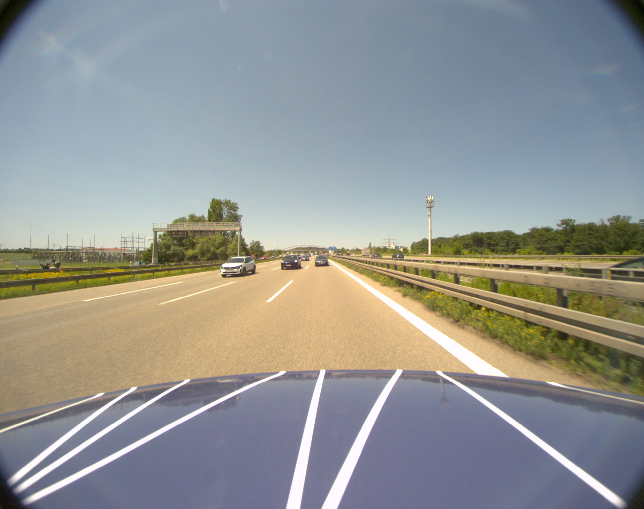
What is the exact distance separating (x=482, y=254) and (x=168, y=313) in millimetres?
52379

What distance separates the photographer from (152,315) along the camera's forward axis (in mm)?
6935

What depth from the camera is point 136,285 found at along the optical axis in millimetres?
15008

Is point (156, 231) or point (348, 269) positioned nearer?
point (348, 269)

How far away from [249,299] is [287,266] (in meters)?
15.9

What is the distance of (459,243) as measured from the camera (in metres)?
52.2

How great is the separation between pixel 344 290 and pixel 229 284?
7.55 metres

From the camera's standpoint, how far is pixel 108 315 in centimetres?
715

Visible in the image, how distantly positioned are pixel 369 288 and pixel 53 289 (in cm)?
1714

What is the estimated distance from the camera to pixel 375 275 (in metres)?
13.5

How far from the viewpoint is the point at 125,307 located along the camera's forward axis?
8.27 metres

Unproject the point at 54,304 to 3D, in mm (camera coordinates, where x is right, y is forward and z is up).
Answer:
(-11022, 9253, -1940)

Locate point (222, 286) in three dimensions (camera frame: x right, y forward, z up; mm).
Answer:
(-5781, 12964, -1707)

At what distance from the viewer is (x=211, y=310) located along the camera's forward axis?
730 centimetres

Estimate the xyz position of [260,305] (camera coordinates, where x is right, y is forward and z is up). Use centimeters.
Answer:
(-215, 771, -166)

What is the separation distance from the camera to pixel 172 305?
820 centimetres

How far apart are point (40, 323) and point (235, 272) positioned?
11.5 metres

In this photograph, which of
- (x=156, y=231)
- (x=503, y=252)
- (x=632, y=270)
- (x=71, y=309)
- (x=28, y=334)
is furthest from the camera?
(x=156, y=231)

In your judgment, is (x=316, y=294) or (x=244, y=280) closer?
(x=316, y=294)

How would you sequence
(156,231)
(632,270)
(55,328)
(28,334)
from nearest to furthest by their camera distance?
(28,334), (55,328), (632,270), (156,231)

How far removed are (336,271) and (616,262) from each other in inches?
1004

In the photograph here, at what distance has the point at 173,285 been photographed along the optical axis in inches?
573

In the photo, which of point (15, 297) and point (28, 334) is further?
point (15, 297)
